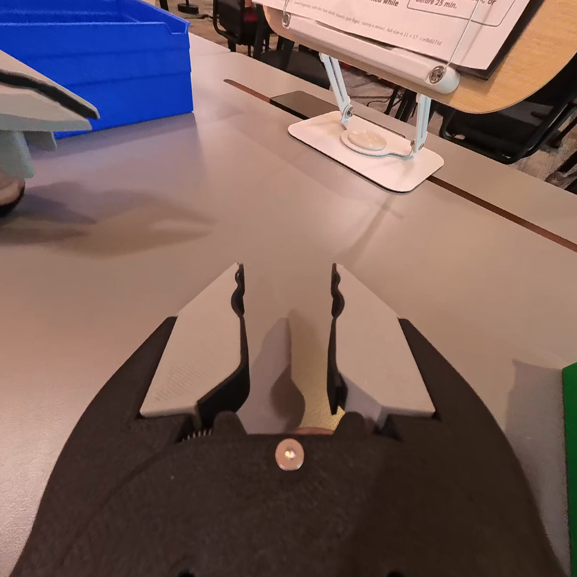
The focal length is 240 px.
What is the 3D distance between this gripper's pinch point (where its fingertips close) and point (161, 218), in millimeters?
169

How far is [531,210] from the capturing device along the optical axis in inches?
13.54

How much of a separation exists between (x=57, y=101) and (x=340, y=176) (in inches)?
11.31

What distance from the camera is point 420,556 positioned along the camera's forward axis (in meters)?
0.038

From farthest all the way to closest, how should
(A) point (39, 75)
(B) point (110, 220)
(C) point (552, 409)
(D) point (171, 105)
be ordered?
1. (D) point (171, 105)
2. (B) point (110, 220)
3. (C) point (552, 409)
4. (A) point (39, 75)

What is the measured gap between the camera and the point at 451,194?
1.128ft

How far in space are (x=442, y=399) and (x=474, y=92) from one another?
0.281m

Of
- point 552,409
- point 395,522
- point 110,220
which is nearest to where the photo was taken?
point 395,522

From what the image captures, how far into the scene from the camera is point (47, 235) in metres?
0.217

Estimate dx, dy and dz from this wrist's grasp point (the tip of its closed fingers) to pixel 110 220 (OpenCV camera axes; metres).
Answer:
(-0.174, -0.052, 0.084)

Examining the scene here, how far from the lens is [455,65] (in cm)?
21.0

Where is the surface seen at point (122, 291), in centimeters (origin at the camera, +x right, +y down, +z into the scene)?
(-13.2, 0.3, 19.3)

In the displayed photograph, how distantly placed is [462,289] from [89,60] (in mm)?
476

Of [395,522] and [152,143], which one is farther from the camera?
[152,143]

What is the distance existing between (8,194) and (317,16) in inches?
13.67

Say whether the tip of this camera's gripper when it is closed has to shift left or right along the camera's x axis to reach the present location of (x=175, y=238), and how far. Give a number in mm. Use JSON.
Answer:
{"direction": "left", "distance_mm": 108}

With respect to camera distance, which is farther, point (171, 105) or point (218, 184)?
point (171, 105)

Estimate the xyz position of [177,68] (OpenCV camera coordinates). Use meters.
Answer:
(-0.155, -0.306, 0.338)

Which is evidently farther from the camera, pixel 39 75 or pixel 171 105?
pixel 171 105

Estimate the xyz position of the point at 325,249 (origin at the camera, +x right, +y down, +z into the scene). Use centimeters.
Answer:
(3.8, -4.0, 24.9)

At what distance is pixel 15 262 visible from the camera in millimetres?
197

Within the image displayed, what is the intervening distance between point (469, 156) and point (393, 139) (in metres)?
0.142

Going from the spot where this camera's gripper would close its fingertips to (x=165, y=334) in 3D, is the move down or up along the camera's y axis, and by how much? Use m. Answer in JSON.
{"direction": "down", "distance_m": 0.030}

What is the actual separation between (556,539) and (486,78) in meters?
0.324

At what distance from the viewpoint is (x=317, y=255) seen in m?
0.242

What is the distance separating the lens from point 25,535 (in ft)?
0.372

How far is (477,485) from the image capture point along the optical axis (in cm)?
4.9
